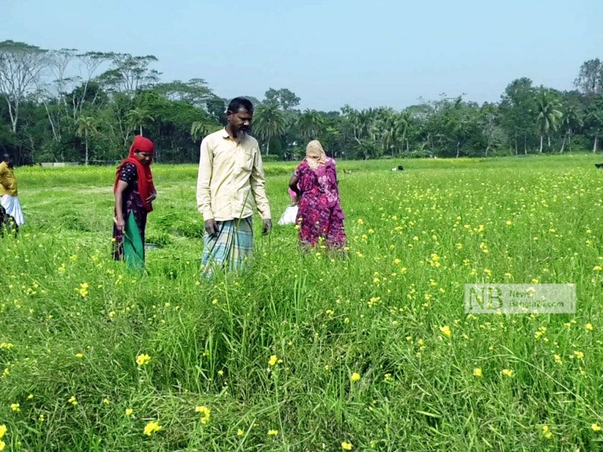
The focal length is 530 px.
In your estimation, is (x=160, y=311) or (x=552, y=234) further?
(x=552, y=234)

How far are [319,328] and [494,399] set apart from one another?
95cm

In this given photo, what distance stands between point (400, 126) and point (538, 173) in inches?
1684

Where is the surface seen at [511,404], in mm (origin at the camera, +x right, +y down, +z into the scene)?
(836, 710, 2135)

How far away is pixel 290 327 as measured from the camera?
2.74 metres

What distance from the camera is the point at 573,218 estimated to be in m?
6.41

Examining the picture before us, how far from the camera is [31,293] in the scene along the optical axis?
11.7 ft

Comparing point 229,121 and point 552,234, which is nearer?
point 229,121

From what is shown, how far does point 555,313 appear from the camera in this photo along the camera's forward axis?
3.10 meters

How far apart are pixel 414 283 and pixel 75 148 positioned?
46046 mm

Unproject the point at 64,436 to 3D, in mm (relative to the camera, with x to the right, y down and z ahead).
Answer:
(-1049, 934, 2345)

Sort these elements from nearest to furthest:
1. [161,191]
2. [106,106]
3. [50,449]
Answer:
[50,449] → [161,191] → [106,106]

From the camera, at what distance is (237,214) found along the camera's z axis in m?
3.95

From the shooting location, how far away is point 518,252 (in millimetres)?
4731

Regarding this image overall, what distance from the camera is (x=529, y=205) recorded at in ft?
26.0

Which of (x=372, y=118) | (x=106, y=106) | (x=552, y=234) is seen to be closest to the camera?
(x=552, y=234)

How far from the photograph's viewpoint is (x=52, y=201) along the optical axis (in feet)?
44.2

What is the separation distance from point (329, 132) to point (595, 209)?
5165cm

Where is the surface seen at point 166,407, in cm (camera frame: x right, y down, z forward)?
(-59, 80, 232)

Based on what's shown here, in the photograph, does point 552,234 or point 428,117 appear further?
point 428,117

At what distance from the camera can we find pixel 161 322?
2.79 metres

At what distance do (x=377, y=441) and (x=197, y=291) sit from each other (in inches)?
55.8

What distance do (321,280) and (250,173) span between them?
49.5 inches
